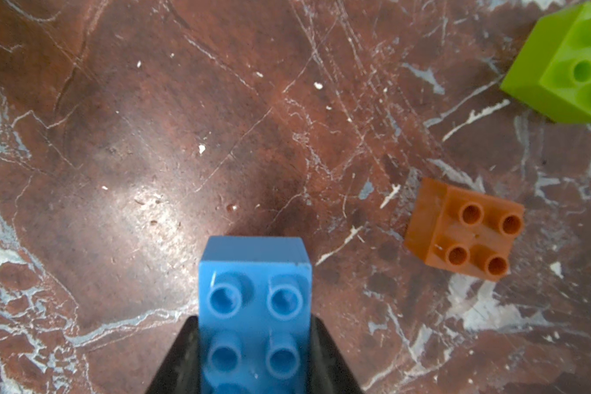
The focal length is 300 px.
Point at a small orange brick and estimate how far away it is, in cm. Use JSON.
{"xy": [464, 229], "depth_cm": 11.9}
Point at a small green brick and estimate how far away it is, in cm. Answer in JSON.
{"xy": [581, 65], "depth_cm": 10.9}
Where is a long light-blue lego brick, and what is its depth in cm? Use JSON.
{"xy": [255, 318], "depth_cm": 8.2}
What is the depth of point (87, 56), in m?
0.132
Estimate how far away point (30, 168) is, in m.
0.139
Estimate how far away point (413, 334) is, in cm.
14.5
